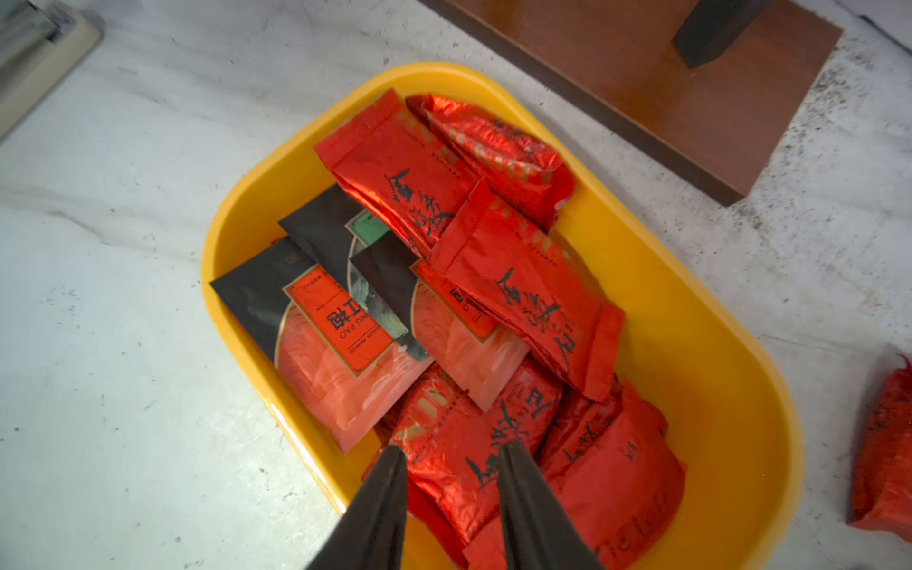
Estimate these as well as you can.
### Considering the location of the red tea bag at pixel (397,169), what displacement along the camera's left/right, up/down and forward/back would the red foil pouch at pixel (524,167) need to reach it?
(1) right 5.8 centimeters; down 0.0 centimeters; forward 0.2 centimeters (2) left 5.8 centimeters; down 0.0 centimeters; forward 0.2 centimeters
2

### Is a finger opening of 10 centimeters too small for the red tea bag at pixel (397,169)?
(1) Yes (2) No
2

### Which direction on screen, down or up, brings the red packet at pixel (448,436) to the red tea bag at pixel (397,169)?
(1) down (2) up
2

